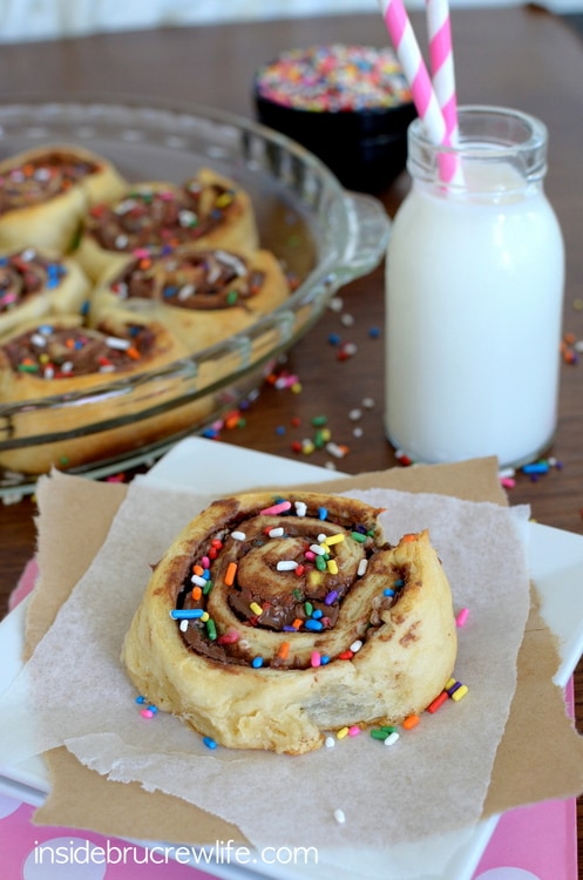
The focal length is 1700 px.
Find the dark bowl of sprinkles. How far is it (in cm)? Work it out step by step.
Pixel: (340, 109)
Edge pixels: (271, 61), (406, 154)
Size in the image = sqrt((406 - 271)^2 + (154 - 61)^2) = 164 px
Actual size: about 8.1 cm
Distance = focal length * actual size / size in the image = 1700 * 8.1 / 164 = 84.0 cm
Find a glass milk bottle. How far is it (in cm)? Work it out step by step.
Pixel: (474, 297)
Edge pixels: (467, 455), (485, 107)
Size in the image = sqrt((485 - 467)^2 + (455 - 107)^2) = 348 px
Actual size: about 12.8 cm
Distance = focal length * actual size / size in the image = 1700 * 12.8 / 348 = 62.5 cm
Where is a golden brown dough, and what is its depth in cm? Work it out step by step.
Pixel: (291, 622)
Edge pixels: (127, 634), (451, 610)
Size in the image = sqrt((451 - 127)^2 + (634 - 610)^2) = 325 px
Actual size: about 10.1 cm
Distance = focal length * actual size / size in the image = 1700 * 10.1 / 325 = 52.8 cm
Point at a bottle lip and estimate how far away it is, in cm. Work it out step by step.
Pixel: (485, 141)
Edge pixels: (408, 142), (547, 139)
Size in the image = sqrt((547 - 408)^2 + (142 - 139)^2) = 139 px
Actual size: about 5.0 cm
Distance = focal length * actual size / size in the image = 1700 * 5.0 / 139 = 61.2 cm
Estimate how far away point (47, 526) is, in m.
0.590
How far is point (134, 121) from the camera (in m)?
0.886
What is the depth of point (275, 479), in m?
0.616
